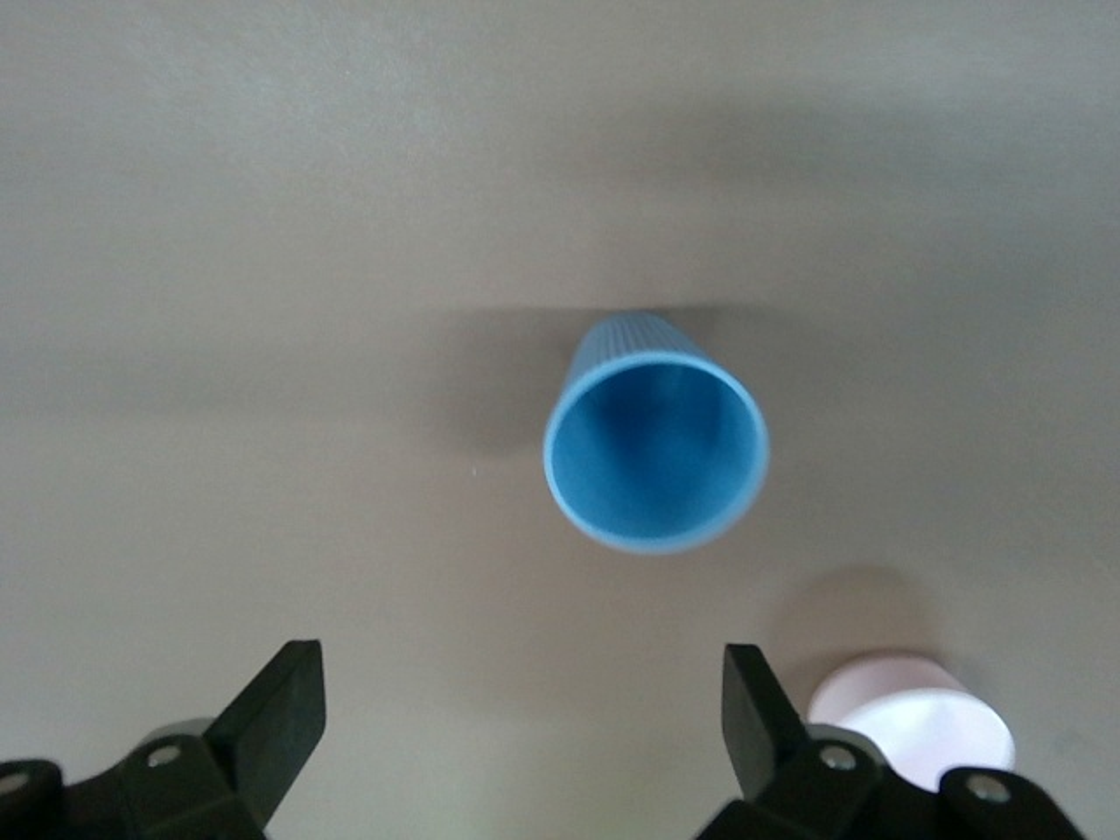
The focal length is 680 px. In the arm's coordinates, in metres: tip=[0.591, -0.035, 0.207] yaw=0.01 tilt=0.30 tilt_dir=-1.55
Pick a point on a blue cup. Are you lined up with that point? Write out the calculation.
Blue cup: at (655, 436)
Where the gripper would land: (543, 395)
Offset right in the picture ≈ 0.058 m
Offset up in the picture ≈ -0.021 m
Picture right, in the arm's axes = (cos(yaw), sin(yaw)) = (cos(0.01), sin(0.01)) = (1.000, 0.010)
Picture up, in the arm's axes = (-sin(yaw), cos(yaw)) = (-0.010, 1.000)
Move = offset right × picture right + offset up × picture up = 0.058 × (1.000, 0.010) + (-0.021) × (-0.010, 1.000) = (0.058, -0.020) m
Goal = tip + move = (0.591, -0.035) + (0.058, -0.020) = (0.649, -0.055) m
Distance to move = √(0.058² + (-0.020)²) = 0.061 m
Lined up (within 0.02 m)? 0.061 ≥ 0.02, so no
